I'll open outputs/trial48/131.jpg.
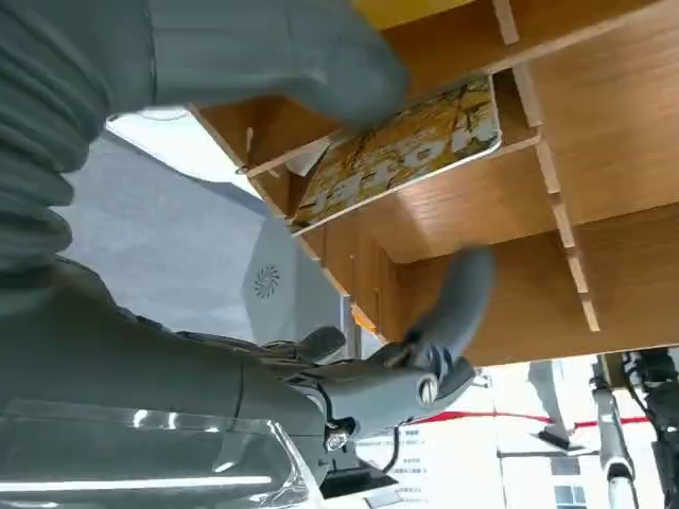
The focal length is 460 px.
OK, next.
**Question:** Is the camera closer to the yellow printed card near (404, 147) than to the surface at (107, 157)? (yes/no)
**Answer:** yes

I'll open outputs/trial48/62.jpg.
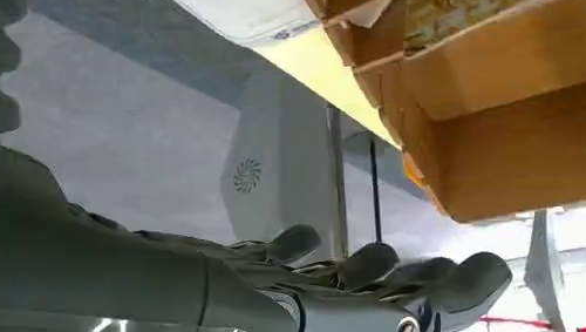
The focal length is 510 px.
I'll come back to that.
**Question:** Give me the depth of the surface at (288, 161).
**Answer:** around 1.245 m

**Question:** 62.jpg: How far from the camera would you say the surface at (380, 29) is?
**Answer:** around 0.210 m

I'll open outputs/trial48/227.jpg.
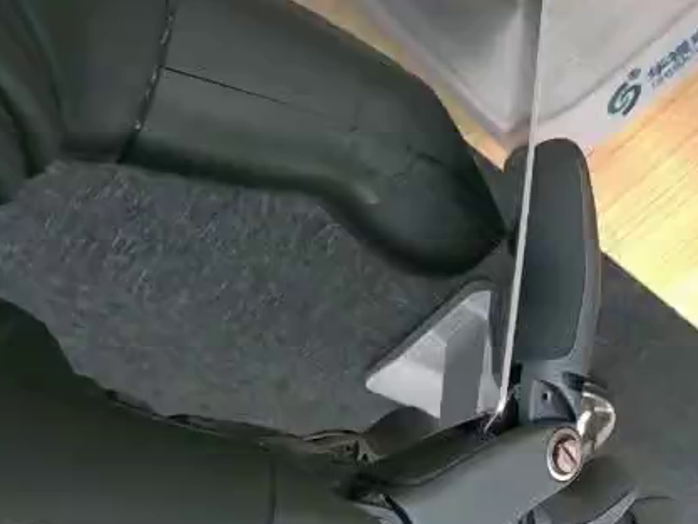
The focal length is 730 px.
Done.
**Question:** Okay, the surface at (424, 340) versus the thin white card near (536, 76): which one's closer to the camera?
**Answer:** the thin white card near (536, 76)

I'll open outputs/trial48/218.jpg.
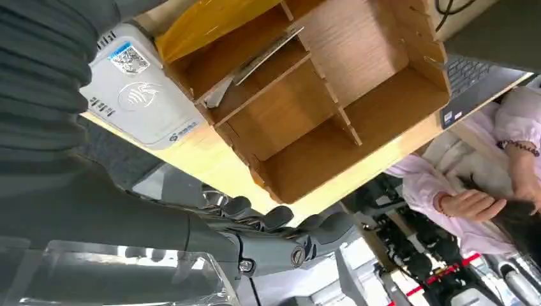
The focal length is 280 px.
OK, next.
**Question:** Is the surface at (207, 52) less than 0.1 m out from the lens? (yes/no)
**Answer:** no

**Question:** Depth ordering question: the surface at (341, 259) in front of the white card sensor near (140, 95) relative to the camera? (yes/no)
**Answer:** no

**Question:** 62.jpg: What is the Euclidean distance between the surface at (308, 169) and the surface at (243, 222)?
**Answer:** around 0.206 m

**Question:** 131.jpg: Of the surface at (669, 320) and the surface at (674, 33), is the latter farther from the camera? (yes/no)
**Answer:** no

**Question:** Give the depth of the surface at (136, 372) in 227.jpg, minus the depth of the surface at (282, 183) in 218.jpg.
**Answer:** 1.062 m

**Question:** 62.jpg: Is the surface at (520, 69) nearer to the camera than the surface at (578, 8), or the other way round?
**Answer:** the surface at (578, 8)

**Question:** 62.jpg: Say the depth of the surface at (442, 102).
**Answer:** around 0.276 m

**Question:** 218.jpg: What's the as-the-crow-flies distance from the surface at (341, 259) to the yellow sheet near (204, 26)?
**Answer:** around 3.619 m

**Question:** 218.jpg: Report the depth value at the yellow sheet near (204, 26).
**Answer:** around 0.207 m

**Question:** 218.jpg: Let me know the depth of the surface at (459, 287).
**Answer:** around 1.514 m

